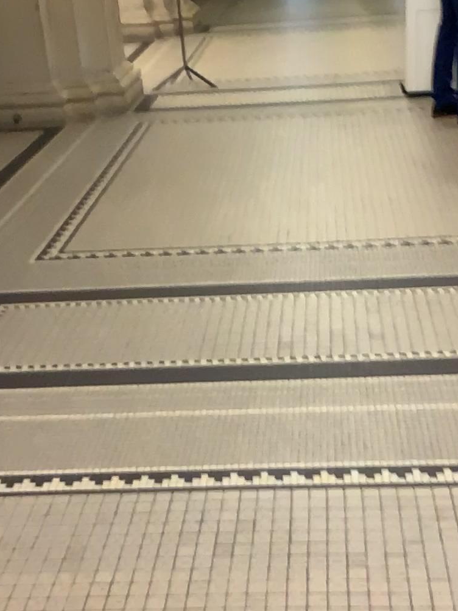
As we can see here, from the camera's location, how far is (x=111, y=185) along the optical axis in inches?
190

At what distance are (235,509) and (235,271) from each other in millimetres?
1527

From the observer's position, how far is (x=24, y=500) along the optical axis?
8.24 feet

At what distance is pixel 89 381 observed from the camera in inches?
121

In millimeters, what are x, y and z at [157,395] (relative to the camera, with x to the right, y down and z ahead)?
(-215, 270, 2953)

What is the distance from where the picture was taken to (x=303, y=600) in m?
2.10

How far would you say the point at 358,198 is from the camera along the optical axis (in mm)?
4442

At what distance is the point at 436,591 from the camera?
2081 mm

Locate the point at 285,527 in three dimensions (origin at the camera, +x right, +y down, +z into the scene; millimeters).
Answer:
(134, 525, 2316)

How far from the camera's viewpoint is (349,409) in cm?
279

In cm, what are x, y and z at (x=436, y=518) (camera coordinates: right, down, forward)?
(49, 50, 229)

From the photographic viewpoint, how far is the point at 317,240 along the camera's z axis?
401cm

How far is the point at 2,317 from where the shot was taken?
3.56m
